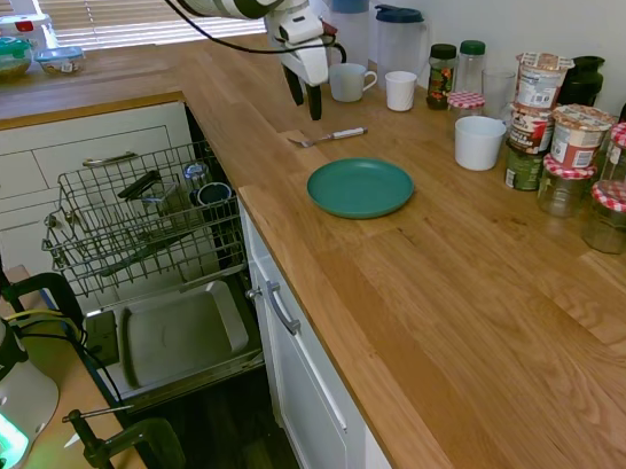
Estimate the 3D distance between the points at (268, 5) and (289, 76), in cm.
22.6
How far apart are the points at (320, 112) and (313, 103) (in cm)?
3.0
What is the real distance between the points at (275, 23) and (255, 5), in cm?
8.8
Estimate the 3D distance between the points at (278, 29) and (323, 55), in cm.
8.9
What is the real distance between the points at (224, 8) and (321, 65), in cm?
18.0
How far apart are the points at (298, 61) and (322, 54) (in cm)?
5.1
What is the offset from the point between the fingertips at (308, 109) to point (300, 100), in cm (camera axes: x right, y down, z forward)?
-2.0, -2.4, 2.5
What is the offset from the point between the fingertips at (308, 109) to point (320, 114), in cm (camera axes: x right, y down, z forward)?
2.7, 1.6, -3.8
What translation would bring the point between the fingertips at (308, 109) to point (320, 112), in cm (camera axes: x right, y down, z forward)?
2.7, 1.4, -4.0
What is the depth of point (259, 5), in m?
0.674
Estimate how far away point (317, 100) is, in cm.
85.6
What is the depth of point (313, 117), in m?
0.880
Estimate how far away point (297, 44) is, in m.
0.752
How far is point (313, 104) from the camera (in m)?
0.859
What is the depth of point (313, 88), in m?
0.834
